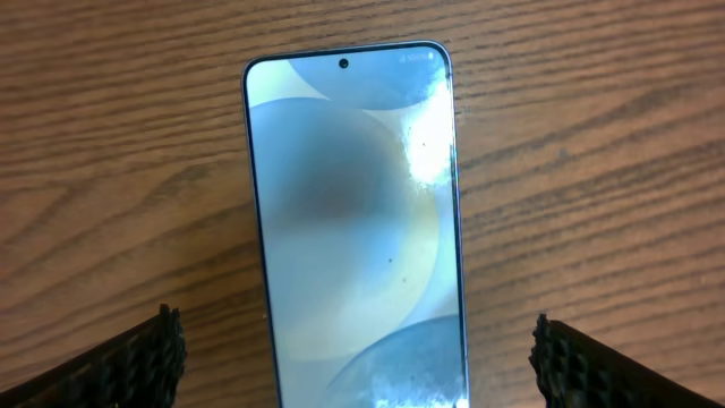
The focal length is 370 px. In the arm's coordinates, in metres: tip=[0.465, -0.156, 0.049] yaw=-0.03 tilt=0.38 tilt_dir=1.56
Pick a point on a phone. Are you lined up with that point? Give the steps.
Phone: pixel (348, 107)
Where the gripper would land: (361, 284)
Error right in the picture ≈ -0.005 m
Error up in the picture ≈ 0.066 m
Picture right, in the arm's axes = (cos(yaw), sin(yaw)) = (cos(-0.03), sin(-0.03)) = (1.000, -0.030)
Picture up, in the arm's axes = (-sin(yaw), cos(yaw)) = (0.030, 1.000)
Move = error right × picture right + error up × picture up = -0.005 × (1.000, -0.030) + 0.066 × (0.030, 1.000) = (-0.003, 0.066) m
Goal = tip + move = (0.465, -0.156) + (-0.003, 0.066) = (0.462, -0.090) m
Distance to move = √((-0.003)² + 0.066²) = 0.066 m
Lined up (within 0.02 m)? 0.066 ≥ 0.02, so no
